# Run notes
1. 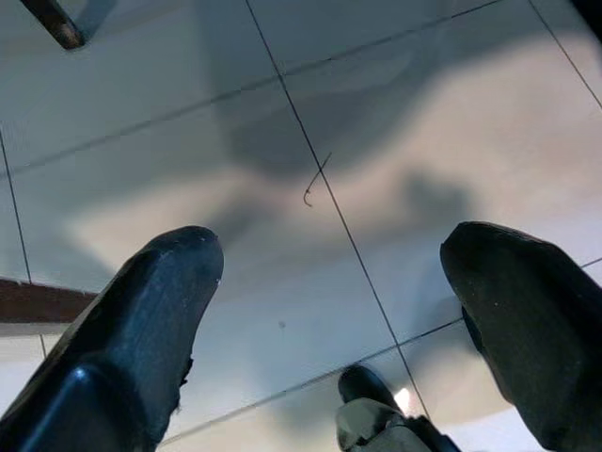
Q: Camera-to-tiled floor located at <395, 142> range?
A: Estimated at 791 mm.
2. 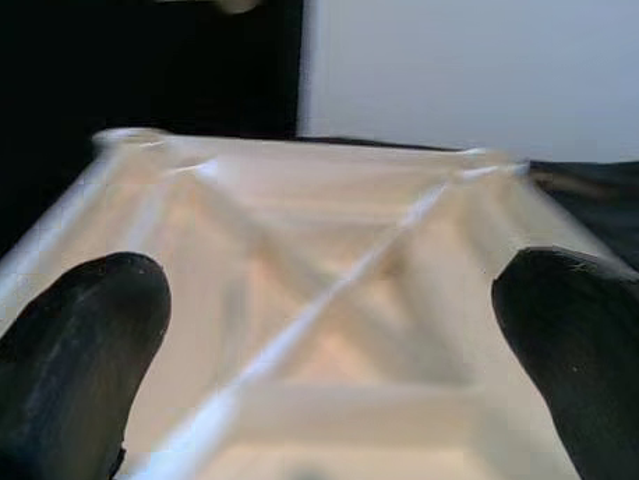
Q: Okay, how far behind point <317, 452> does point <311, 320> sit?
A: Approximately 76 mm.
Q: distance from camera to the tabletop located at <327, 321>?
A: About 306 mm from the camera.
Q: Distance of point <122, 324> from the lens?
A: 80 mm.
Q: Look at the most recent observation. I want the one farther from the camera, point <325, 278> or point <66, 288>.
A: My answer is point <325, 278>.
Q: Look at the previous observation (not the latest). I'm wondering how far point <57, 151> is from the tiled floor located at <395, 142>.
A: About 720 mm.
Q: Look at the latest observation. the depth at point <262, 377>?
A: Maybe 263 mm.
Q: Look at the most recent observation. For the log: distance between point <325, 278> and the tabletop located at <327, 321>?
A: Straight line: 57 mm.
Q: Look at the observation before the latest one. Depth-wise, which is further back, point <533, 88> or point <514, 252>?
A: It would be point <533, 88>.
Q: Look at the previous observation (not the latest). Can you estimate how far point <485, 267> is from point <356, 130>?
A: About 742 mm, straight-line.
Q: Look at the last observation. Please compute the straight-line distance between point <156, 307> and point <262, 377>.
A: I get 176 mm.
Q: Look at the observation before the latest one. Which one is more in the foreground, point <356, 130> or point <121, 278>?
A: That would be point <121, 278>.
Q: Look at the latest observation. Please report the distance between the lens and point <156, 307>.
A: The depth is 96 mm.
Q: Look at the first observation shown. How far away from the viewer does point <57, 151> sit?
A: That's 818 mm.
